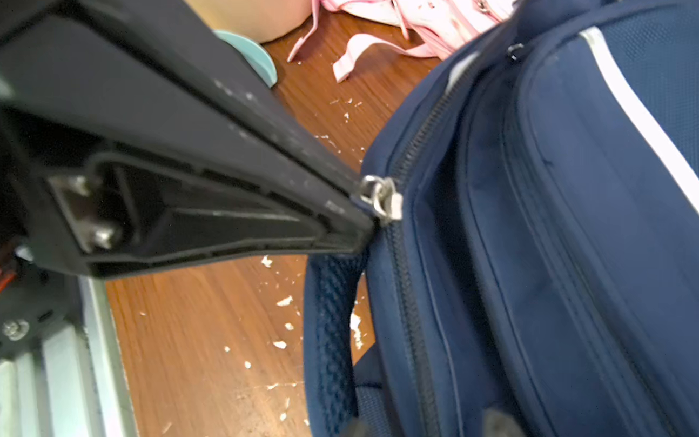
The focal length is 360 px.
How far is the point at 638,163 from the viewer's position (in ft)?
0.40

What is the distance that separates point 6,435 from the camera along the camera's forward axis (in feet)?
0.87

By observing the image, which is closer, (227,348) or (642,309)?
(642,309)

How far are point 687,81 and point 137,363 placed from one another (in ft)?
1.17

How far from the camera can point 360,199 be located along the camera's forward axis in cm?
10.4

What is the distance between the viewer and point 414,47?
394mm

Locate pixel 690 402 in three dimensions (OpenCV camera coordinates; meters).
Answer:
(0.098, 0.049, 0.091)

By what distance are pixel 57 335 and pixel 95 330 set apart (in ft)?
0.09

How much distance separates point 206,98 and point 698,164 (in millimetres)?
163

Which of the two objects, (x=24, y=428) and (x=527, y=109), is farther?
(x=24, y=428)

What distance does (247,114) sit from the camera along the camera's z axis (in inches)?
3.66

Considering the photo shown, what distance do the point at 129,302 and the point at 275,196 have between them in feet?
0.86

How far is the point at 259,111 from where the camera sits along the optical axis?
93 mm

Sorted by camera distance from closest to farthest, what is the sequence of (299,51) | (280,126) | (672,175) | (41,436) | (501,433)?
1. (501,433)
2. (280,126)
3. (672,175)
4. (41,436)
5. (299,51)

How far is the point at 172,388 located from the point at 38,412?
85mm

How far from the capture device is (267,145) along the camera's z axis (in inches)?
3.77

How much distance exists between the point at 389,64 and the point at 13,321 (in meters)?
0.37

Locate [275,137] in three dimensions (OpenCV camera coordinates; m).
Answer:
(-0.018, -0.019, 0.095)

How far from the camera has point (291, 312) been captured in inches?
11.14

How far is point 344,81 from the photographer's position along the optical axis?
1.254 feet

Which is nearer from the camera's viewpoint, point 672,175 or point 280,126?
point 280,126

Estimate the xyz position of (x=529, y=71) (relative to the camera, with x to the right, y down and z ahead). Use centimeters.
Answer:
(7.2, -5.4, 13.7)

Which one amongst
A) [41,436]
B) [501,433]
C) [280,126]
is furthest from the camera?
[41,436]
